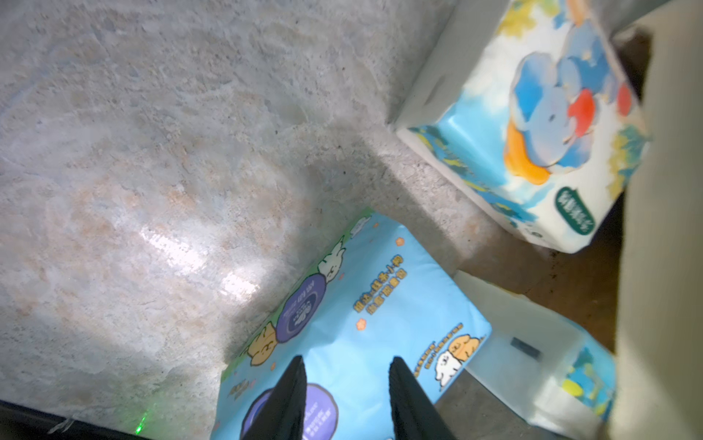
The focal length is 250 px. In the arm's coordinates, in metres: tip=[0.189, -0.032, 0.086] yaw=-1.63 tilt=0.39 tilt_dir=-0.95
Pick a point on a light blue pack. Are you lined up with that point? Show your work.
Light blue pack: pixel (374, 304)
Where the gripper would land: (333, 329)
Error right in the image ≈ 0.021 m
Error up in the image ≈ 0.008 m
Image right, in the arm's axes = (cos(yaw), sin(yaw)) = (cos(-1.63), sin(-1.63)) = (-0.059, -0.998)
Image up, in the arm's axes = (-sin(yaw), cos(yaw)) = (0.998, -0.059)
Move = error right × image right + error up × image up = 0.021 × (-0.059, -0.998) + 0.008 × (0.998, -0.059) = (0.007, -0.021) m
Goal = tip + move = (0.189, -0.032) + (0.007, -0.021) = (0.196, -0.053) m
Distance to move = √(0.007² + (-0.021)²) = 0.022 m
Lined up (within 0.02 m)? 0.022 ≥ 0.02, so no
